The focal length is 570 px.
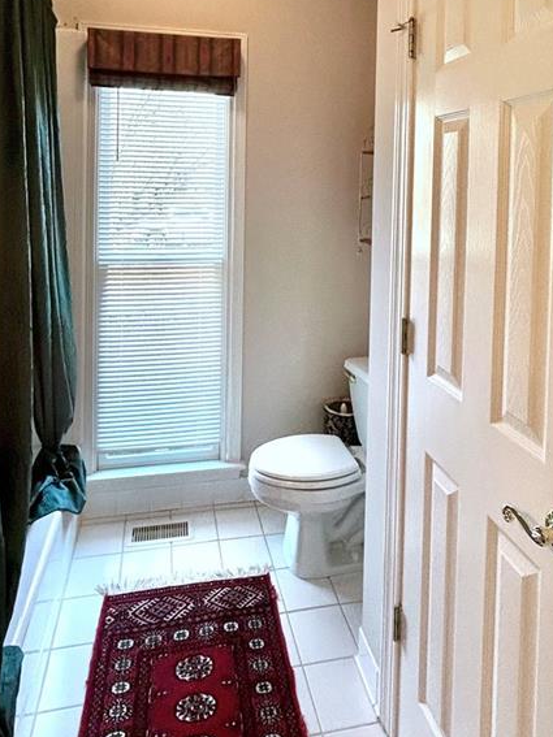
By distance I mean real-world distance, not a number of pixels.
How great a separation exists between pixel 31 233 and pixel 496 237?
1373 mm

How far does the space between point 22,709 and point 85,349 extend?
138 centimetres

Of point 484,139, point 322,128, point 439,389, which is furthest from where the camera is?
point 322,128

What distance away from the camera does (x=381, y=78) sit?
151cm

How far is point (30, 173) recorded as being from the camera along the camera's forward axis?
168 centimetres

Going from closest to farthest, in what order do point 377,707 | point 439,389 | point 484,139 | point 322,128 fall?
point 484,139
point 439,389
point 377,707
point 322,128

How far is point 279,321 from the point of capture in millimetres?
2710

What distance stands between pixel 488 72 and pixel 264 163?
1.66m

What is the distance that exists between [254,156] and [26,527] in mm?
1826

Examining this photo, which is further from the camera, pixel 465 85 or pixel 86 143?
pixel 86 143

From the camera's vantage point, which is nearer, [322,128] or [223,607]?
[223,607]

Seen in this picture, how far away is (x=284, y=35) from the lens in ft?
8.11

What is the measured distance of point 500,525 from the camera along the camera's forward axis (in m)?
1.04

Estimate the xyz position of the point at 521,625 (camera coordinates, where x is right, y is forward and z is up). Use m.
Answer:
(0.40, 0.98, -0.42)

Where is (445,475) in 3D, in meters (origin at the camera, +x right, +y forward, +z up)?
(0.36, 1.24, -0.22)

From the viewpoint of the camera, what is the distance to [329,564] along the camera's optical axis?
2248 mm

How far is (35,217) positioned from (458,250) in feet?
4.19

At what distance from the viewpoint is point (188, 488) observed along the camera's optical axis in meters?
2.73

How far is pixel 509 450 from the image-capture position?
3.27ft

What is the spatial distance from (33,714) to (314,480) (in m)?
1.08

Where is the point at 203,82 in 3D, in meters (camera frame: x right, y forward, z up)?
(-0.32, 2.39, 1.24)

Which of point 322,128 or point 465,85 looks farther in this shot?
point 322,128

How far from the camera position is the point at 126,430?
264cm
